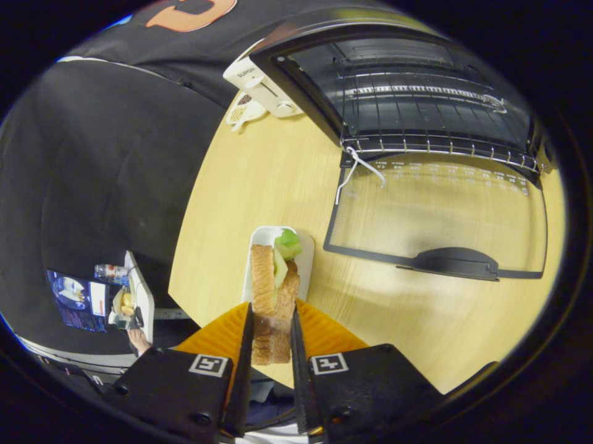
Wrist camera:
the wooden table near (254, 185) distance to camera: 0.35 m.
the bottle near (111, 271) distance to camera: 0.49 m.
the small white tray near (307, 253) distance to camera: 0.25 m.
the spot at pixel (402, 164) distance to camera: 0.22 m.
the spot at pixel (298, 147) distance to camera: 0.32 m.
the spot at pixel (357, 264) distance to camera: 0.23 m.
